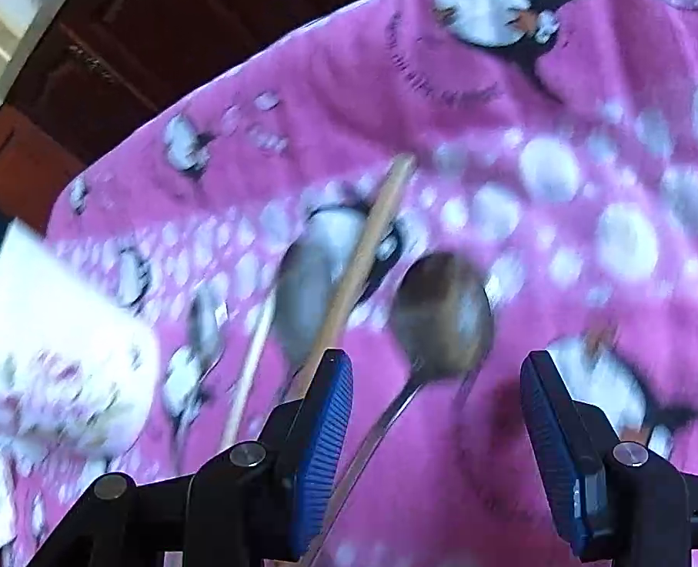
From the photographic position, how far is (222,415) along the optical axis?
0.201 meters

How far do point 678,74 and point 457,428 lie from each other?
0.130 m

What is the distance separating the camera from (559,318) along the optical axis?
0.127m

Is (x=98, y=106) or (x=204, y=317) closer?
(x=204, y=317)

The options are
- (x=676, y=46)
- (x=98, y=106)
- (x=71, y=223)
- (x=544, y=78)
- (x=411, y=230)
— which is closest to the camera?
(x=676, y=46)

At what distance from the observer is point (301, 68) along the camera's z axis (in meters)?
0.199

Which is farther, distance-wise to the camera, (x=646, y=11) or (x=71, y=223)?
(x=71, y=223)

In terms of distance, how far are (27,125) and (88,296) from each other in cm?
120.3

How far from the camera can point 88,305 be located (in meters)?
0.229

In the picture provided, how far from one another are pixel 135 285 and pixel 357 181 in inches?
7.64

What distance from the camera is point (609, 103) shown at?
0.420 ft

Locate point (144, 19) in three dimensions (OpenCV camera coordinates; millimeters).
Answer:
(-434, -507, 783)

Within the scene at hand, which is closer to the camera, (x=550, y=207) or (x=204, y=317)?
(x=550, y=207)

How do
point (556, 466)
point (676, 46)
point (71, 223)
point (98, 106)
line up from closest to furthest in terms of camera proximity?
point (556, 466) → point (676, 46) → point (71, 223) → point (98, 106)

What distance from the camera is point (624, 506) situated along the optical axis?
6.3 cm

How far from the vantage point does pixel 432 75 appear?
6.39 inches

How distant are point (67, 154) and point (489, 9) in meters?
1.361

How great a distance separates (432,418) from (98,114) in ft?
3.937

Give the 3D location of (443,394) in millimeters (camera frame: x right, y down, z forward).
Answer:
(28, 35, 142)

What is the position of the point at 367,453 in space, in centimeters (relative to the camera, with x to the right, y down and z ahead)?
(0.5, 5.6, 14.9)

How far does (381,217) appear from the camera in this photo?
176mm

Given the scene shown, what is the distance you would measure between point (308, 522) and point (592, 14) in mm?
164

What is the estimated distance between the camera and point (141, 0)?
74.1 cm
